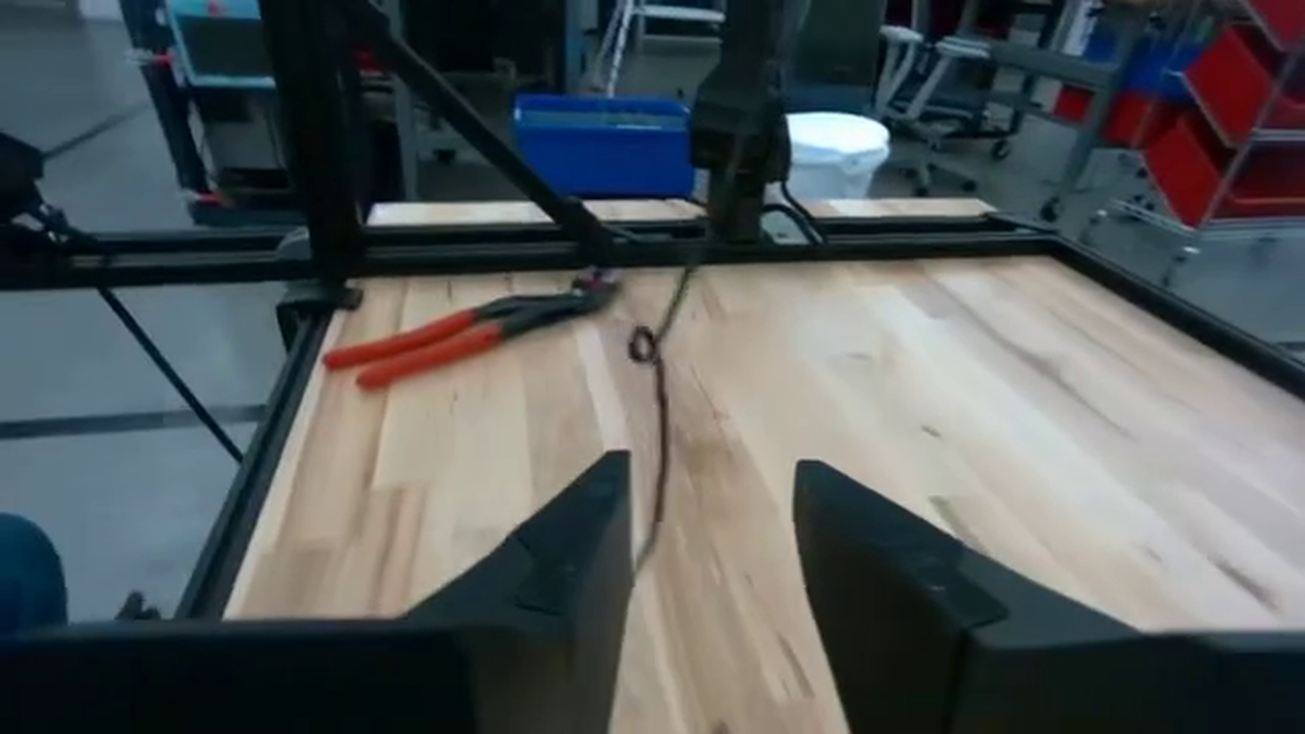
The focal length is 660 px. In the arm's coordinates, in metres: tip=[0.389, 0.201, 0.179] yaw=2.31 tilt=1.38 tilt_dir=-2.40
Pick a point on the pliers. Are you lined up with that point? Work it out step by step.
Pliers: pixel (474, 329)
Where the gripper would land if lowered straight down: below the picture
Error right in the picture ≈ -0.149 m
Error up in the picture ≈ 0.363 m
Picture right, in the arm's axes = (cos(yaw), sin(yaw)) = (cos(2.31), sin(2.31)) = (-0.674, 0.739)
Picture up, in the arm's axes = (-sin(yaw), cos(yaw)) = (-0.739, -0.674)
Move = error right · picture right + error up · picture up = -0.149 · (-0.674, 0.739) + 0.363 · (-0.739, -0.674) = (-0.168, -0.355) m
Goal = tip + move = (0.389, 0.201) + (-0.168, -0.355) = (0.221, -0.154) m
Length of the move = √((-0.168)² + (-0.355)²) = 0.393 m
Lined up (within 0.02 m)? 0.393 ≥ 0.02, so no
